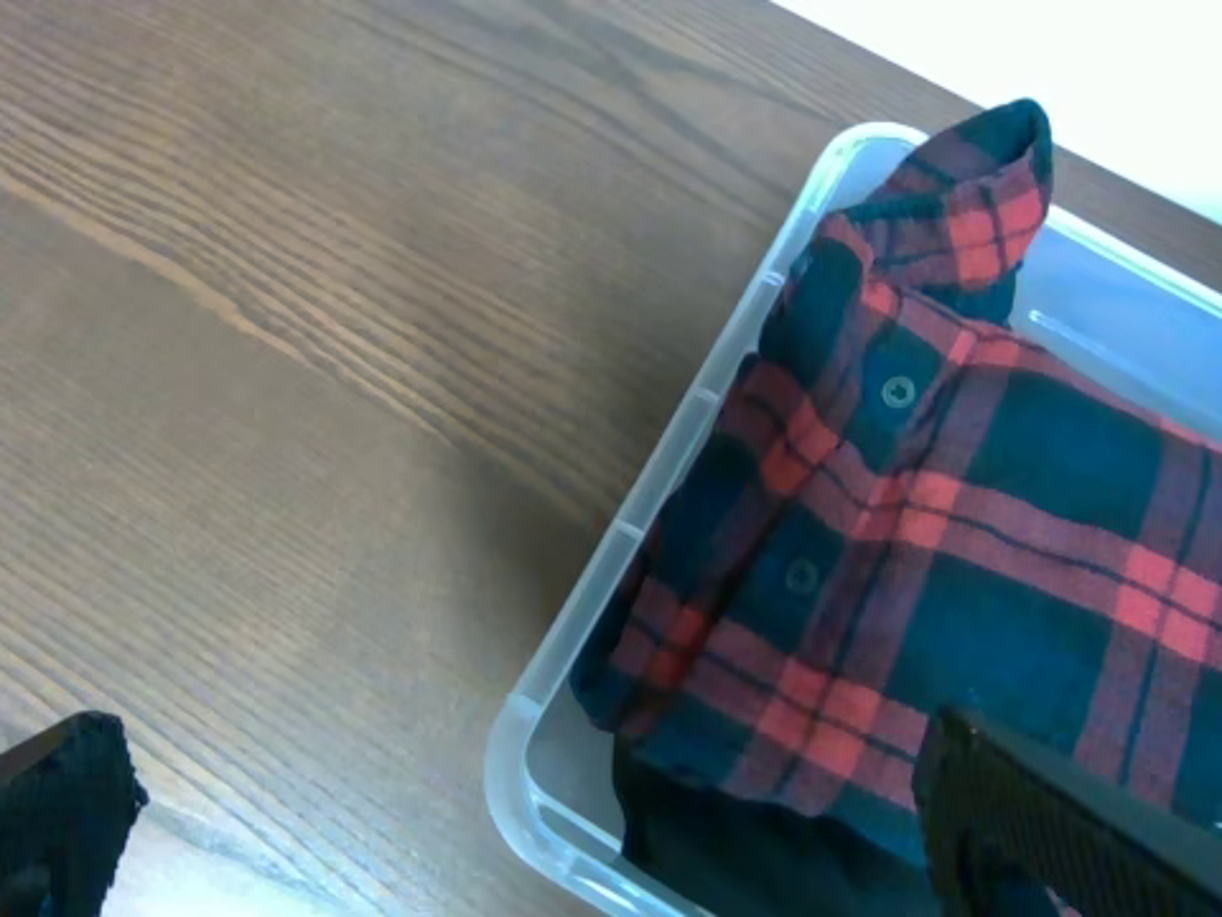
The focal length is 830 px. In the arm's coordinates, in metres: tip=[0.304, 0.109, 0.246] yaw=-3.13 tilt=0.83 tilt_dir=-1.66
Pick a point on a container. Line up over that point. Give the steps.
Container: at (1179, 347)
Going straight down, the gripper lands at: (428, 773)
Offset right in the picture ≈ 0.259 m
Offset up in the picture ≈ 0.144 m
Picture right, in the arm's axes = (cos(yaw), sin(yaw)) = (cos(-3.13), sin(-3.13)) = (-1.000, -0.012)
Picture up, in the arm's axes = (-sin(yaw), cos(yaw)) = (0.012, -1.000)
Move = offset right × picture right + offset up × picture up = 0.259 × (-1.000, -0.012) + 0.144 × (0.012, -1.000) = (-0.257, -0.147) m
New position = tip + move = (0.304, 0.109) + (-0.257, -0.147) = (0.047, -0.038) m
Length of the move = √((-0.257)² + (-0.147)²) = 0.296 m
Already lined up (within 0.02 m)? 0.296 ≥ 0.02, so no
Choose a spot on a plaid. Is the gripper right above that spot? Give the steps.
Plaid: at (948, 536)
Going straight down, the gripper lands at: (428, 773)
Offset right in the picture ≈ 0.154 m
Offset up in the picture ≈ 0.069 m
Picture right, in the arm's axes = (cos(yaw), sin(yaw)) = (cos(-3.13), sin(-3.13)) = (-1.000, -0.012)
Picture up, in the arm's axes = (-sin(yaw), cos(yaw)) = (0.012, -1.000)
Move = offset right × picture right + offset up × picture up = 0.154 × (-1.000, -0.012) + 0.069 × (0.012, -1.000) = (-0.153, -0.071) m
New position = tip + move = (0.304, 0.109) + (-0.153, -0.071) = (0.151, 0.038) m
Length of the move = √((-0.153)² + (-0.071)²) = 0.169 m
Lined up (within 0.02 m)? 0.169 ≥ 0.02, so no
